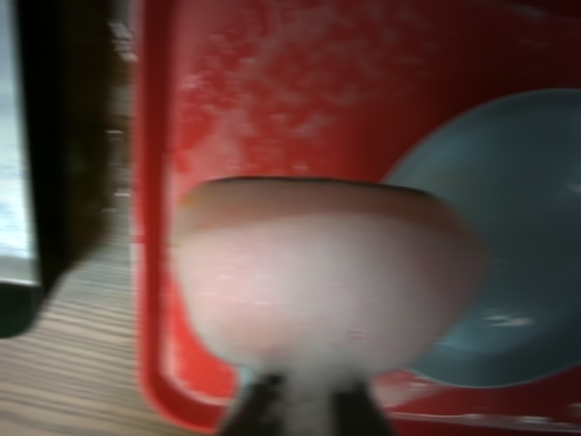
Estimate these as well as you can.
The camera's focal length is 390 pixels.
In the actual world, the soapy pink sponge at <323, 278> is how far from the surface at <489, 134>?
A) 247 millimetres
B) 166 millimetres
B
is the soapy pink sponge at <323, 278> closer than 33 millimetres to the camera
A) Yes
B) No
B
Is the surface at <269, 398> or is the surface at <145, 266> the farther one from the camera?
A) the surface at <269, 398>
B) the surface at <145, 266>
B
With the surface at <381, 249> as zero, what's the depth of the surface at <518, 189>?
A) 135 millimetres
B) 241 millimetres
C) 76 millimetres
A
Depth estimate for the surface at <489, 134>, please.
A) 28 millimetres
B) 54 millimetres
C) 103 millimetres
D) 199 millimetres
D
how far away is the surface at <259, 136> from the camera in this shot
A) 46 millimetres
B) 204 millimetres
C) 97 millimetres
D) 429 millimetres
B
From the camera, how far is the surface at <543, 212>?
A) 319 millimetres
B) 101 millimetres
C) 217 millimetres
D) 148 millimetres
C
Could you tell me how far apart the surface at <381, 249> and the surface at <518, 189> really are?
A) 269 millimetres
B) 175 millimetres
B
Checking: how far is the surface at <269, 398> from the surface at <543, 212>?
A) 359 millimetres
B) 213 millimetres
B
